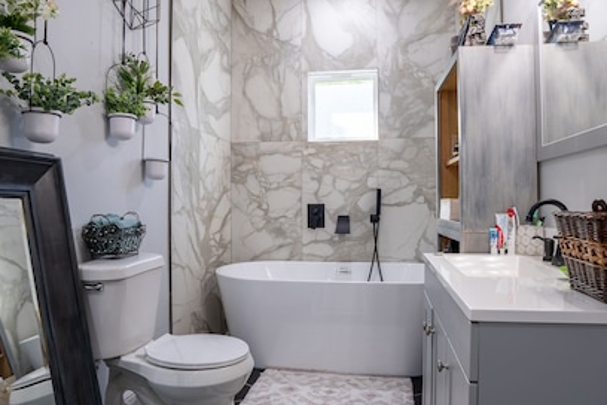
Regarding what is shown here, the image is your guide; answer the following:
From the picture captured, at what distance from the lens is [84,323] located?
1.64 m

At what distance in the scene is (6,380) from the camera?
1363mm

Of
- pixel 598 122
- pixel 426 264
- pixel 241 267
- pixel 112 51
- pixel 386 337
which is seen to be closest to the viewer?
pixel 598 122

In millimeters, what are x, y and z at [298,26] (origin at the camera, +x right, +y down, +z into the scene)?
(-38, -1493, 3563)

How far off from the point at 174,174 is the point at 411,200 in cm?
183

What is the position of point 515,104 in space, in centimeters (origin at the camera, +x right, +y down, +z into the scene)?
(97, -44, 187)

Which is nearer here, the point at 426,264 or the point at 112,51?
the point at 426,264

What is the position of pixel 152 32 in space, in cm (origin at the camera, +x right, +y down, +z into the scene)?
(-88, -99, 249)

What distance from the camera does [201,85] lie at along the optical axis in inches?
122

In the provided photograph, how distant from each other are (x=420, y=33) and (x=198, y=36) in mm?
1733

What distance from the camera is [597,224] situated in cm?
87

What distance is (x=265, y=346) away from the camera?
8.90 ft

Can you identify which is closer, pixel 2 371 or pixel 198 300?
pixel 2 371

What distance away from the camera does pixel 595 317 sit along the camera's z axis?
78 cm

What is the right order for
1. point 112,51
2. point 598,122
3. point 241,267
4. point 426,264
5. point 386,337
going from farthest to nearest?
point 241,267 → point 386,337 → point 112,51 → point 426,264 → point 598,122

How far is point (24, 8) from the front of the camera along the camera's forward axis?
4.49ft

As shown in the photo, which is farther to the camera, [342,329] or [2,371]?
[342,329]

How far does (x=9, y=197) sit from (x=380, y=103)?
8.81 feet

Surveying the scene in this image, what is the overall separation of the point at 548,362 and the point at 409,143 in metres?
2.73

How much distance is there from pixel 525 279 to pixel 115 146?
191cm

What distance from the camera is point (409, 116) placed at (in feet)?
11.1

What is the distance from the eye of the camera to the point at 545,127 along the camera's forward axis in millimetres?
1732

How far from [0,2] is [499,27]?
1.95 m
